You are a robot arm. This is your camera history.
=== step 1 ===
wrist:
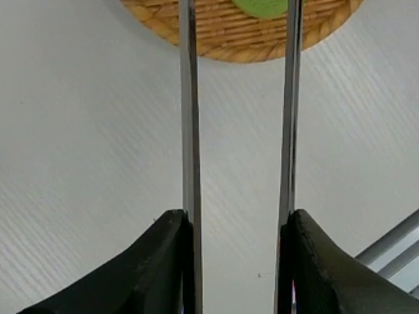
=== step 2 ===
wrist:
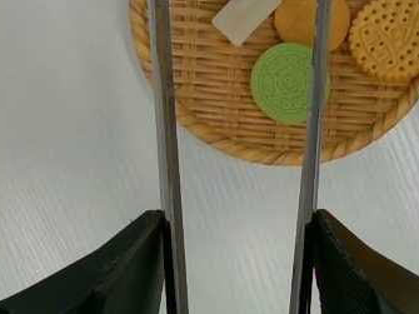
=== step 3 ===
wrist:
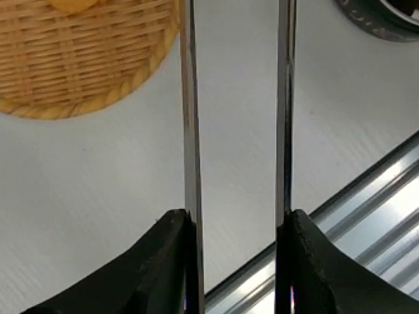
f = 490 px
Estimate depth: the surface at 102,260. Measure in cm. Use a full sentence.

The depth at the surface at 102,260 is 34.5 cm.

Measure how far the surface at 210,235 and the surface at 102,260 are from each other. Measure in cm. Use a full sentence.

The surface at 210,235 and the surface at 102,260 are 7.7 cm apart.

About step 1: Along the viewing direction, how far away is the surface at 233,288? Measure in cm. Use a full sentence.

The camera sees the surface at 233,288 at a depth of 33.5 cm.

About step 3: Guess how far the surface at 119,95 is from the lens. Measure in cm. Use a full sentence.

The depth at the surface at 119,95 is 31.3 cm.

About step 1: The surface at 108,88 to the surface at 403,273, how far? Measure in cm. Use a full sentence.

Going straight from the surface at 108,88 to the surface at 403,273 covers 24.4 cm.

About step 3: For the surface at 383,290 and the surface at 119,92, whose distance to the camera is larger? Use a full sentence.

Between the surface at 383,290 and the surface at 119,92, the more distant from the lens is the surface at 119,92.

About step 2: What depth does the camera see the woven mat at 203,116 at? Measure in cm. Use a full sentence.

The camera's distance to the woven mat at 203,116 comes out to 28.0 cm.

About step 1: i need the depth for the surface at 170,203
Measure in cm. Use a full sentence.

The z-distance from the camera to the surface at 170,203 is 31.9 cm.

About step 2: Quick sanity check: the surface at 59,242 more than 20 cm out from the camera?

Yep.

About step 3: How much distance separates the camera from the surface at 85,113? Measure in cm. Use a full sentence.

As far as I can tell, the surface at 85,113 is 31.4 cm from the camera.

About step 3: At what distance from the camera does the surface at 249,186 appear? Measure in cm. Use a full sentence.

The surface at 249,186 is at a depth of 34.6 cm.

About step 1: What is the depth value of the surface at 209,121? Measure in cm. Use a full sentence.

The surface at 209,121 lies at roughly 31.3 cm from the camera.

